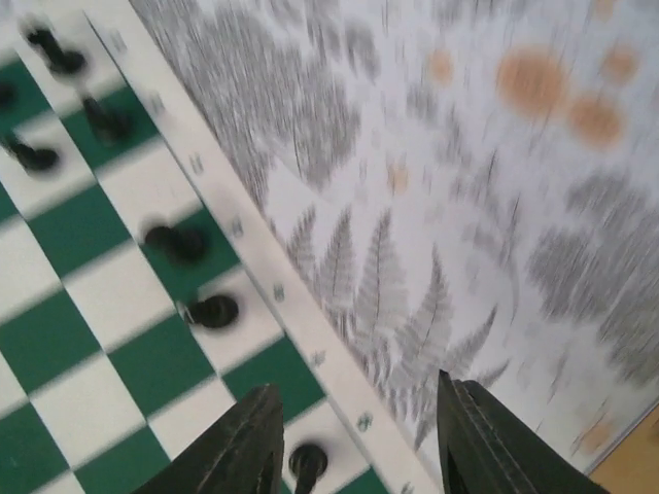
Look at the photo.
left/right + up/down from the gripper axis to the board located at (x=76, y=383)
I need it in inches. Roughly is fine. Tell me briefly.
Move 5 in to the left and 3 in down.
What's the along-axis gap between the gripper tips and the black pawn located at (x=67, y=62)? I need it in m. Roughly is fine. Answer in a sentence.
Looking down the gripper's axis, the fingertips are behind the black pawn located at (x=67, y=62) by 0.15 m.
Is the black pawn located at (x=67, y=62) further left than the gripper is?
yes
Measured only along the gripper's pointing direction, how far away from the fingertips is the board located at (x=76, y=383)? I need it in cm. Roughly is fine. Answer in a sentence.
Depth-wise, along the approach, the board located at (x=76, y=383) lies in front of the fingers by 8 cm.
